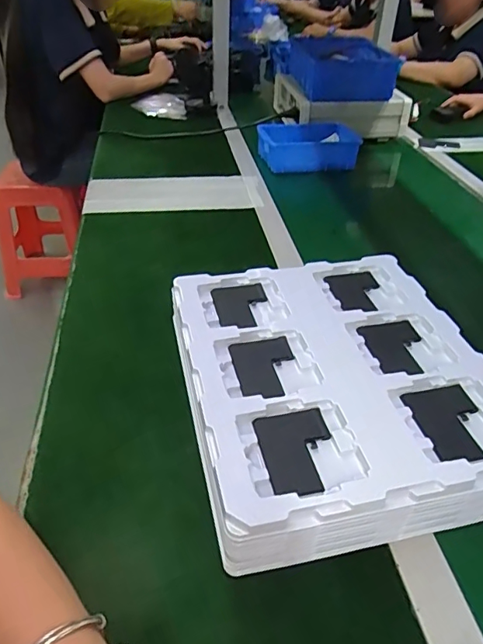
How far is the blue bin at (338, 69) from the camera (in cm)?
123.5
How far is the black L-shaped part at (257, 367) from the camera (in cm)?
47.4
